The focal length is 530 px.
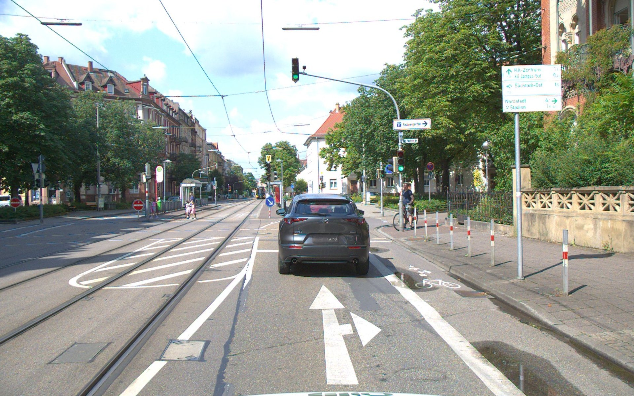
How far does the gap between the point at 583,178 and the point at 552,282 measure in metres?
5.31

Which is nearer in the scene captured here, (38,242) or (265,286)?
(265,286)

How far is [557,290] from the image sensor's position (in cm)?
788

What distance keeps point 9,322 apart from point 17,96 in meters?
43.3

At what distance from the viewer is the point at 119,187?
217ft

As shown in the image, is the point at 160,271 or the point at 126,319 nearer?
the point at 126,319

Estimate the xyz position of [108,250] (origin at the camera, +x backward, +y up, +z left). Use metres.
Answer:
(-15.11, -1.51, 6.06)

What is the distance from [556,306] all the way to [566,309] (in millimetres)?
176

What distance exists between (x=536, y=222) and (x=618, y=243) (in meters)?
3.59

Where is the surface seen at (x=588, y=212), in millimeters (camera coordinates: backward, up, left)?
(-12633, -394, -6309)

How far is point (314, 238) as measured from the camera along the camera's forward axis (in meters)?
9.71

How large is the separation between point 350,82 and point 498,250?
10.1 metres

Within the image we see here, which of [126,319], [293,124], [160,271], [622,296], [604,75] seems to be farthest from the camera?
[293,124]

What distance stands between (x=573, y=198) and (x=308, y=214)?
7.45 m

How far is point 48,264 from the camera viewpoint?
1227cm

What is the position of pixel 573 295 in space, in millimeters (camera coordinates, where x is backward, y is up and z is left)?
(-7566, -1365, -3561)

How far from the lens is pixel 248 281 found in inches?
372

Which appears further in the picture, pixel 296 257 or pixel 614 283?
pixel 296 257

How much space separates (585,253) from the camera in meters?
11.4

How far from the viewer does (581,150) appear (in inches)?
528

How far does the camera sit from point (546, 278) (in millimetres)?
8841

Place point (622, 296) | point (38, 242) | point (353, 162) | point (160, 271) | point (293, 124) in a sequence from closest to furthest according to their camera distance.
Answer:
point (622, 296) → point (160, 271) → point (38, 242) → point (293, 124) → point (353, 162)

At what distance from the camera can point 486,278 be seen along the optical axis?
31.0 ft
